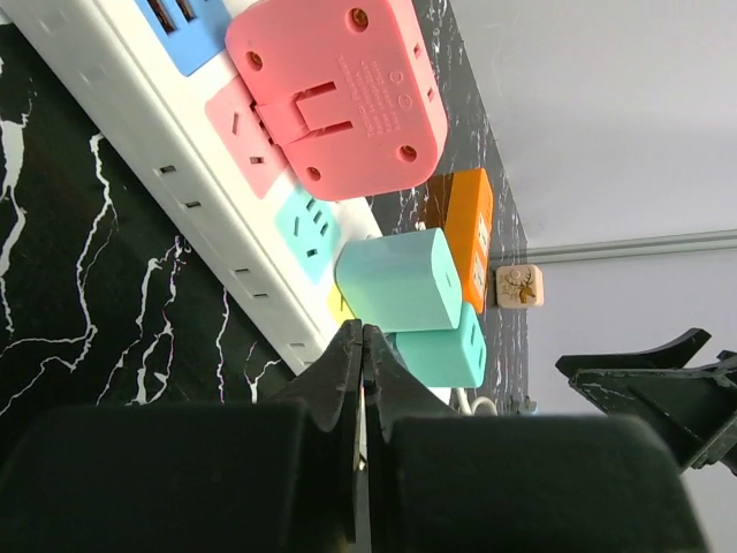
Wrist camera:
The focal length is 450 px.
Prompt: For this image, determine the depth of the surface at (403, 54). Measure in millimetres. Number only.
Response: 119

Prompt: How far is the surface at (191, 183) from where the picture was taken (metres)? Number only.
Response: 0.13

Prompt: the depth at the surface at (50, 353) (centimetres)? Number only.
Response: 12

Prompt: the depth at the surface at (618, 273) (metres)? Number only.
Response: 0.89

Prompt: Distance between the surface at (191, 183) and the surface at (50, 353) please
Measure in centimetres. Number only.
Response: 6

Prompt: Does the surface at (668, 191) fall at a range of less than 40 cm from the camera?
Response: Nope

